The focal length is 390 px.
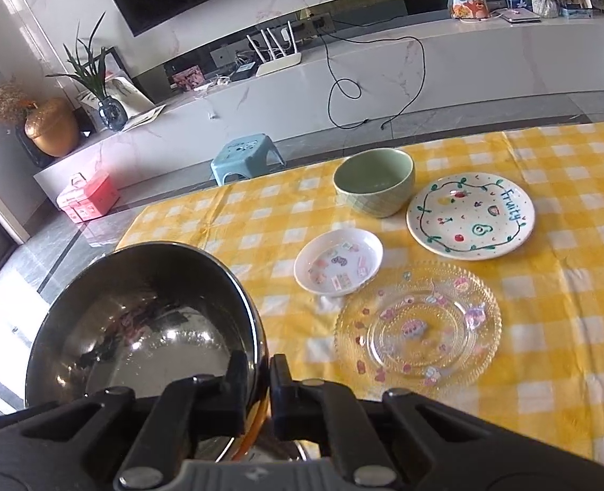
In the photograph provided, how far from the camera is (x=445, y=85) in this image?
4.382 ft

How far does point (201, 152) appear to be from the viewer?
5.560ft

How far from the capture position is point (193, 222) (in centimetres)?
58.5

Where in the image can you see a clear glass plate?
(420, 327)

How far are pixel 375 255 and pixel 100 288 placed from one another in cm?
28.5

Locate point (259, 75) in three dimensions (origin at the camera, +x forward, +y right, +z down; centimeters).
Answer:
(144.1, -15.1, -66.2)

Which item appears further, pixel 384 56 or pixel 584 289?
pixel 384 56

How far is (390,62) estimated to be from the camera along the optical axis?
132.0 centimetres

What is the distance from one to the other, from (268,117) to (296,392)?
155.4 centimetres

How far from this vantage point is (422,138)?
129.2cm

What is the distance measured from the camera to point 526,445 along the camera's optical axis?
6.0 centimetres

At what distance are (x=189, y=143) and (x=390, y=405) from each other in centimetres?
174.0

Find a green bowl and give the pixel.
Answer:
[375,181]

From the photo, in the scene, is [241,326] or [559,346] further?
[559,346]

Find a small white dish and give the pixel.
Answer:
(338, 261)

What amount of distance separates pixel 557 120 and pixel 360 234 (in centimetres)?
117.0

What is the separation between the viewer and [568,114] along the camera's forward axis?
44.62 inches

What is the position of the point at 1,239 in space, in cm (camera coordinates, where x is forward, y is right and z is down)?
(194.3, -183.3, -6.4)

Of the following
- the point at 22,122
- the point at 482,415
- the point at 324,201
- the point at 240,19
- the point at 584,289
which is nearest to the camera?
the point at 482,415

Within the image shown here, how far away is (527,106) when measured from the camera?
1.242 meters
